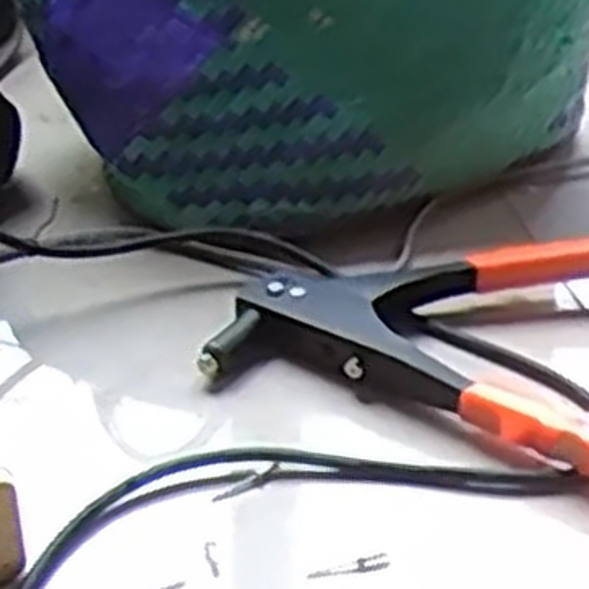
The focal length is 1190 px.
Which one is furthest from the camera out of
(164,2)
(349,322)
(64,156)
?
(64,156)

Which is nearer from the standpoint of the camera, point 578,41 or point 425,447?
point 425,447

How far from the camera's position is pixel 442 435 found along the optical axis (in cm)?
61.0

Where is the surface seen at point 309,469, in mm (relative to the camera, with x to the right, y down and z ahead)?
(7, 85, 586)

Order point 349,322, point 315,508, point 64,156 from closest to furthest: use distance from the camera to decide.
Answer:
point 315,508, point 349,322, point 64,156

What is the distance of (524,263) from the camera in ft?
2.29

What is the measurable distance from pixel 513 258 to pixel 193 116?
212 millimetres

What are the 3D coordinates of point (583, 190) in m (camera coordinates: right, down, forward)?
(0.199, -0.072, 0.844)

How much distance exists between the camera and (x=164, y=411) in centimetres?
95.9

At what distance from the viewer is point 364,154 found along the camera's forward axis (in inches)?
29.25

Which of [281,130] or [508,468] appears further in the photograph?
[281,130]

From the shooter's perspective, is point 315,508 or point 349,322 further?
point 349,322

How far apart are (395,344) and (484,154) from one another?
186 mm

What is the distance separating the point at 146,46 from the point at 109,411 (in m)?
0.32

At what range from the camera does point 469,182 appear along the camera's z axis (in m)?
0.81

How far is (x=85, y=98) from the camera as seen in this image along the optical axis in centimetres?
77.5

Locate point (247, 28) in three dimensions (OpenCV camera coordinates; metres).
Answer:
(-0.029, -0.164, 0.729)

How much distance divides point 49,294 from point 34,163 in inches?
7.50

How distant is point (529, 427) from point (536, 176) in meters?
0.31

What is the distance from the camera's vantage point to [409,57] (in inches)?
29.12

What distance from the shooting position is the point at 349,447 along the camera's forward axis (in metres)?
0.61

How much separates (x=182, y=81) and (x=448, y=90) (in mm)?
165

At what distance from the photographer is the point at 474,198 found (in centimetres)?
80.5
